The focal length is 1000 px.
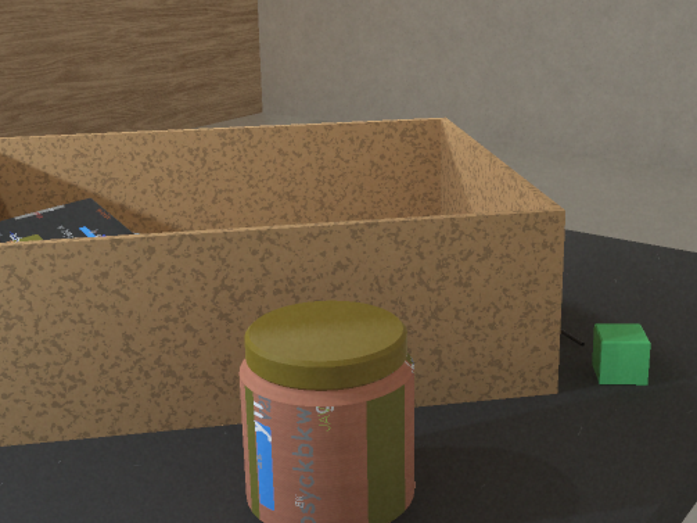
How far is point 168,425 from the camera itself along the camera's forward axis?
0.595 metres

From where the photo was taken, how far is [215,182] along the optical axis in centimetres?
85.2

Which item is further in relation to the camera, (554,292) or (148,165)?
(148,165)

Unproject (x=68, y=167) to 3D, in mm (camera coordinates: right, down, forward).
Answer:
(-231, -78, 830)

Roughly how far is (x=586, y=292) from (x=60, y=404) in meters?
0.418

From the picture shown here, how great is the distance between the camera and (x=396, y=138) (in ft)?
2.830

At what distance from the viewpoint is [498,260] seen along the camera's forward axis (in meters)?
0.592

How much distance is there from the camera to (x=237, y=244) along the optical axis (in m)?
0.565

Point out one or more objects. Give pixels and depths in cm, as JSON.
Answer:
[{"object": "jar", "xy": [327, 419], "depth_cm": 45.9}, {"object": "cube", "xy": [621, 354], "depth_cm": 62.8}]

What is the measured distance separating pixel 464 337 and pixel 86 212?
0.266m

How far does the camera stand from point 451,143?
32.78 inches

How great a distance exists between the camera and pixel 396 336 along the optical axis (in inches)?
18.89

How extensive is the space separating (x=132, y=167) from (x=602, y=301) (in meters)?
0.399

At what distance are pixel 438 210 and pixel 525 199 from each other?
249 millimetres

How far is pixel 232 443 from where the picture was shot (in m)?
0.580

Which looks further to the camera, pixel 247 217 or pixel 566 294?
pixel 247 217

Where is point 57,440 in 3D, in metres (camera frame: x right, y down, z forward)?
(-0.168, 0.103, 0.588)
